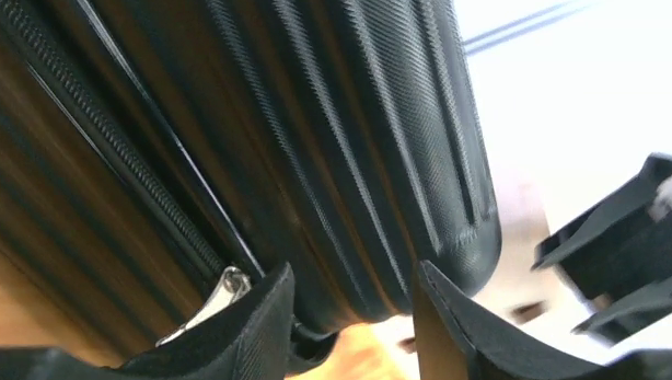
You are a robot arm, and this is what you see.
Let me know the depth of the luggage @ (325, 105). (Unit: metres) Reply in plain English.
Answer:
The range from the camera to the luggage @ (325, 105) is 0.152 m.
How far is the surface at (53, 6) from where the picture was taken? (Unit: metres) Reply in plain English.
Answer:
The image puts the surface at (53, 6) at a depth of 0.136 m.
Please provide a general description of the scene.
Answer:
A large, dark, ribbed suitcase with a zipper running along it dominates the view. The tips of two dark gripper fingers are visible at the bottom edge, and another dark object appears at the right. The background is bright, whitish and blurred.
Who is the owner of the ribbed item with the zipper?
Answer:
The photo does not show who owns it, so I cannot tell.
I'm trying to figure out if the surface at (450, 266) or the surface at (417, 11) is closer to the camera. Which? Reply in plain English.
Answer:
For the surface at (450, 266) versus the surface at (417, 11), closer to the camera is the surface at (417, 11).
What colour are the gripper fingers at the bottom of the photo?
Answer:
Dark grey or black.
Would you say the surface at (506, 72) lies more than 2 m from where the camera is?
Answer:
No.
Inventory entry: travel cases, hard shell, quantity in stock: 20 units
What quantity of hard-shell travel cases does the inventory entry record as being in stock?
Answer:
The entry records 20 units in stock.
